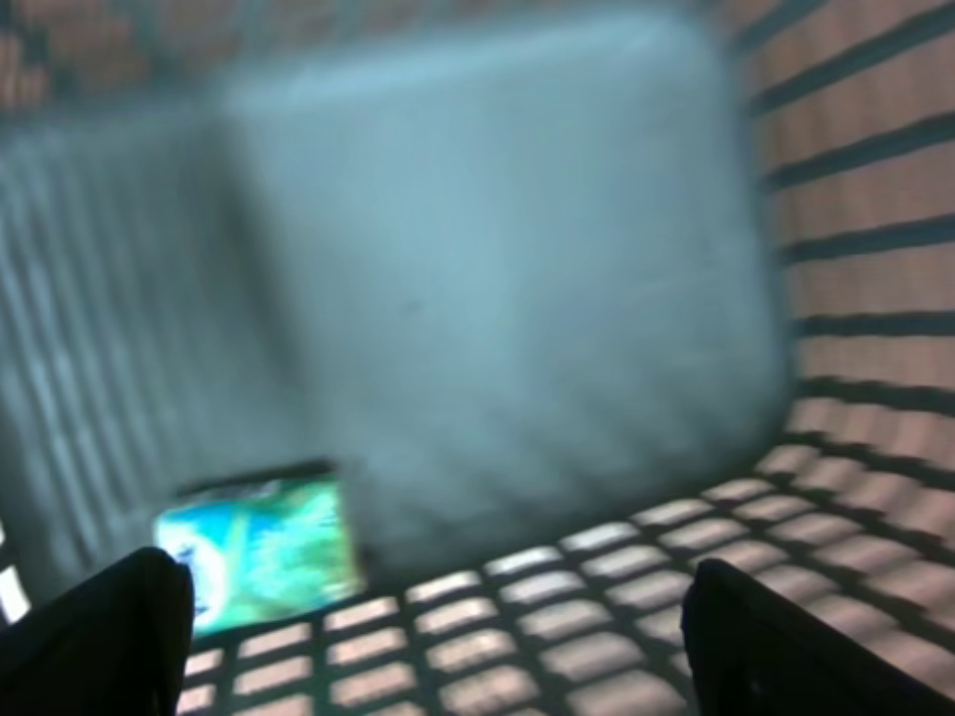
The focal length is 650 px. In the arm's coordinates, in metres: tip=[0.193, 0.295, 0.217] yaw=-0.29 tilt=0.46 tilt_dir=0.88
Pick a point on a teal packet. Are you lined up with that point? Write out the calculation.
Teal packet: at (257, 534)
Going straight down, the gripper lands at: (349, 422)
Error right in the picture ≈ -0.038 m
Error up in the picture ≈ -0.044 m
Picture right, in the arm's axes = (cos(yaw), sin(yaw)) = (cos(-0.29), sin(-0.29)) = (0.958, -0.286)
Picture up, in the arm's axes = (-sin(yaw), cos(yaw)) = (0.286, 0.958)
Move = error right × picture right + error up × picture up = -0.038 × (0.958, -0.286) + (-0.044) × (0.286, 0.958) = (-0.049, -0.031) m
Target = tip + move = (0.193, 0.295) + (-0.049, -0.031) = (0.144, 0.264) m
Length of the move = √((-0.049)² + (-0.031)²) = 0.058 m
Lined up (within 0.02 m)? 0.058 ≥ 0.02, so no
